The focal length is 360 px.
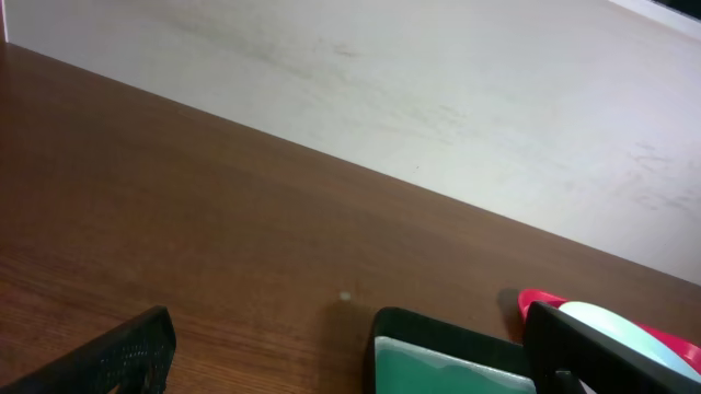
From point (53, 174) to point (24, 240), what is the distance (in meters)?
0.098

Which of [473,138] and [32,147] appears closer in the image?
[32,147]

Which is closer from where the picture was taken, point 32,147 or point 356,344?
point 356,344

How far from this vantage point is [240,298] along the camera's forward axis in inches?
11.82

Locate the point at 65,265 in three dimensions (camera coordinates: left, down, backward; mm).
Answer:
(219, 51, -268)

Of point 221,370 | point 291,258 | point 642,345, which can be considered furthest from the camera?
point 642,345

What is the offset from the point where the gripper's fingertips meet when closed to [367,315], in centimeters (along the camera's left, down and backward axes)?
(-1.5, 7.8, -24.1)

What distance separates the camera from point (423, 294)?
15.44 inches

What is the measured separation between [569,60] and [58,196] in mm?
674

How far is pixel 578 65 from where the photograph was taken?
54.4cm

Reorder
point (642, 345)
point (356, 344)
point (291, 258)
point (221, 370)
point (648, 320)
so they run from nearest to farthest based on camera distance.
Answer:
point (221, 370), point (356, 344), point (291, 258), point (642, 345), point (648, 320)

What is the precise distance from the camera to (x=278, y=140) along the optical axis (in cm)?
60.5

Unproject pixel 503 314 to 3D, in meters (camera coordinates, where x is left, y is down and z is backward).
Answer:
(-0.176, 0.137, -0.414)

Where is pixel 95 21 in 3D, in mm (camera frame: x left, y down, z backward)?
(397, -273, -544)

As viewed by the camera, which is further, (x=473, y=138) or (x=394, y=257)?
(x=473, y=138)

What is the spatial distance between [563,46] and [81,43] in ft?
2.462

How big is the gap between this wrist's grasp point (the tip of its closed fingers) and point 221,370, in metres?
0.193

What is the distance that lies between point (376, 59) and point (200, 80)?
0.288m

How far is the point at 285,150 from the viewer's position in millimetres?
582

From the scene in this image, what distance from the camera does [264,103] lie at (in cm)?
59.4

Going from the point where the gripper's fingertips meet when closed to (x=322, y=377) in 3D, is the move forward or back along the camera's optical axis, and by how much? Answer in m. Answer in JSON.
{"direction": "forward", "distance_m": 0.171}

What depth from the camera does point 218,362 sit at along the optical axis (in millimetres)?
247

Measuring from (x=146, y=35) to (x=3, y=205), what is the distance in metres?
0.366

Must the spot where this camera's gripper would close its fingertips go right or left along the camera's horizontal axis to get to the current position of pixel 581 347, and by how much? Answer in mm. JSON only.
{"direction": "right", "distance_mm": 48}

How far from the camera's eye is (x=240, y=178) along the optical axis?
461 millimetres

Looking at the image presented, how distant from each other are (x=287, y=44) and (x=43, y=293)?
0.445 metres

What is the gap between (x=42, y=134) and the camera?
15.39 inches
